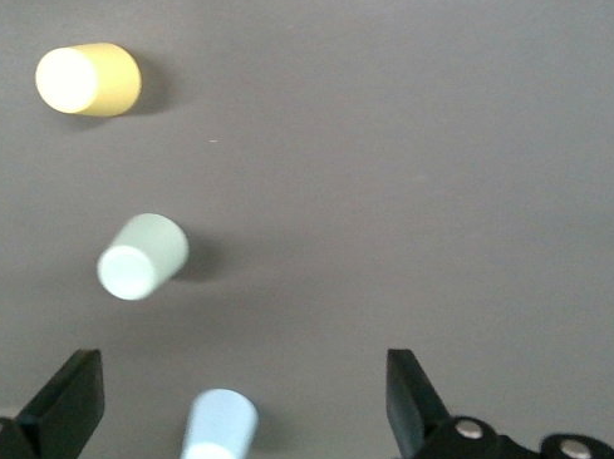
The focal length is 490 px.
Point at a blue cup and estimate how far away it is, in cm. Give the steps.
Position in the image: (217, 439)
Endpoints: (186, 428), (249, 449)
Size in the image = sqrt((249 - 186)^2 + (449 - 428)^2) = 66 px
Physical size ≈ 7.3 cm
Depth = focal length * physical size / size in the image = 490 * 7.3 / 66 = 54.2 cm
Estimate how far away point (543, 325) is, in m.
0.525
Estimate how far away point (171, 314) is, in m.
0.558
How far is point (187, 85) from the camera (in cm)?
49.7
